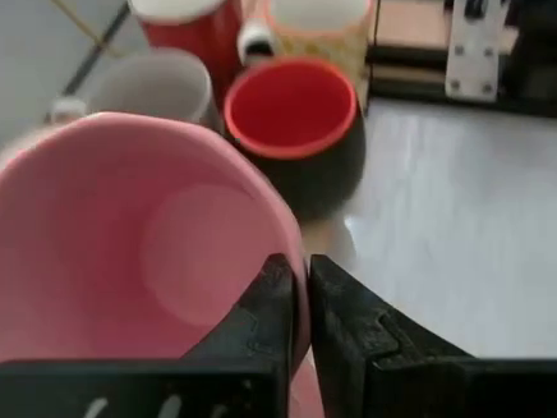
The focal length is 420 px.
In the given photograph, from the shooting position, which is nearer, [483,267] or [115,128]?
[115,128]

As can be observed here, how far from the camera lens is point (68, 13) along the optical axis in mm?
2070

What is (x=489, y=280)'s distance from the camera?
34.7 centimetres

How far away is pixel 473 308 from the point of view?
0.34 meters

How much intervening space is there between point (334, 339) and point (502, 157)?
0.39 m

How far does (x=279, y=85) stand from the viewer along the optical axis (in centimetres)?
29.8

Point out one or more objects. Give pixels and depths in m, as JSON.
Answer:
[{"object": "pink mug", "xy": [107, 242], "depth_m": 0.143}]

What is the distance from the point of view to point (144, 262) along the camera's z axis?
0.15 metres

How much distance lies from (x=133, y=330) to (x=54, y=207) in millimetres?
52

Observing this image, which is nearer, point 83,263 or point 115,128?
point 115,128

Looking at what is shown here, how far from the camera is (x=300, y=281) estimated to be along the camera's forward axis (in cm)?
9.5

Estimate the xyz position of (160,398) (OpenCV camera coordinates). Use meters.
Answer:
(-0.010, 0.016, 0.035)

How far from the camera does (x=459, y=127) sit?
425 mm

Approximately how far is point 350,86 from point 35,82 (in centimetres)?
204.7

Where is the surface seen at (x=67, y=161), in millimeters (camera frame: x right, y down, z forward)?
(-62, -14, 119)

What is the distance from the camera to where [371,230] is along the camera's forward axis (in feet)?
1.25

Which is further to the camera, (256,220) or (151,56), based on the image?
(151,56)

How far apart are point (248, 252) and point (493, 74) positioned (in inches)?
15.66
